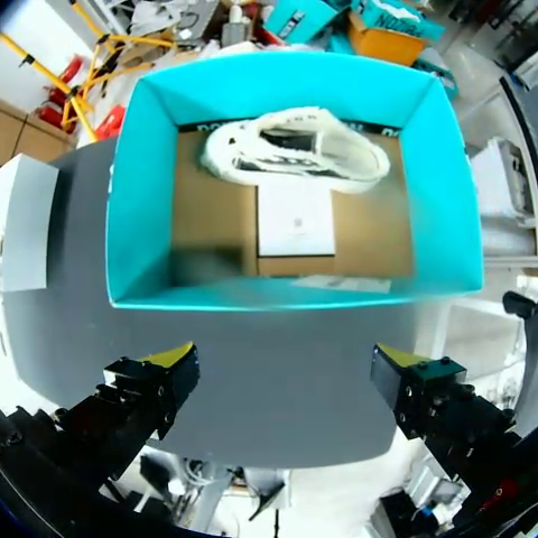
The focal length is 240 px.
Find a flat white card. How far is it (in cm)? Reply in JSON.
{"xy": [296, 219], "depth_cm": 34.6}
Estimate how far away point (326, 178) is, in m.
0.305
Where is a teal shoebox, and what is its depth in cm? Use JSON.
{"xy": [136, 202], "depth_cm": 23.4}
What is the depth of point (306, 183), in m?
0.345
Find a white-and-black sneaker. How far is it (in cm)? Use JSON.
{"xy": [298, 145], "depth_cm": 29.1}
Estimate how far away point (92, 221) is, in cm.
34.4
